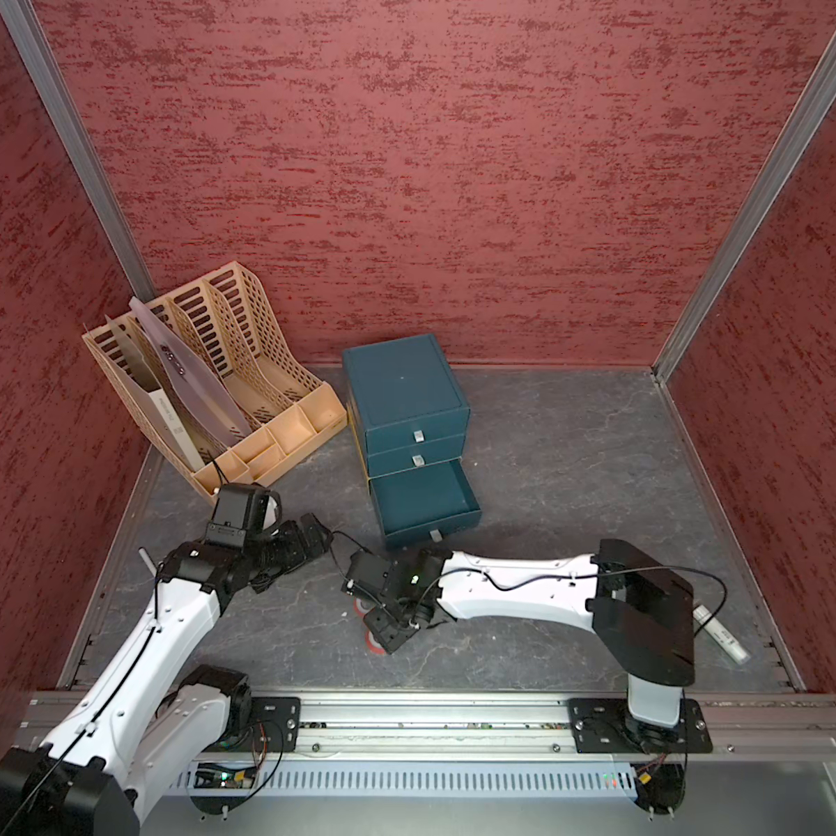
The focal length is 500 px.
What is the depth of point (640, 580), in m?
0.517
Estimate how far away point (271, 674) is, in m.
0.801
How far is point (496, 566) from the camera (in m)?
0.556
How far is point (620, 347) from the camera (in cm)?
123.6
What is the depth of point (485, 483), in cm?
103.4
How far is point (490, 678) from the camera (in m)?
0.802
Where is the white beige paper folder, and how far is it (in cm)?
(176, 422), 83.1 cm
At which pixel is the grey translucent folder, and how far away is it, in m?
(226, 419), 1.132 m
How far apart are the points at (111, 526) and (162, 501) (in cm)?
10.5
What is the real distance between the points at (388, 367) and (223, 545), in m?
0.440
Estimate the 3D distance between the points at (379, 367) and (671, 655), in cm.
63.0
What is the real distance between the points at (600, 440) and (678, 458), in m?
0.164
